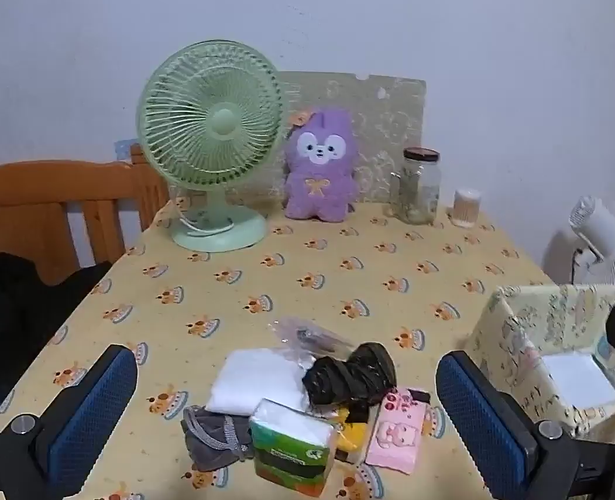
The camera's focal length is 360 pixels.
depth reading for point (378, 400) ... 28.7 centimetres
dist point (384, 48) to point (378, 400) ... 65.8 centimetres
point (579, 131) distance from lens ... 70.7 centimetres
camera-nearest of point (424, 443) and point (28, 314) ... point (424, 443)
point (329, 43) minus point (414, 421) depth ... 37.2 centimetres
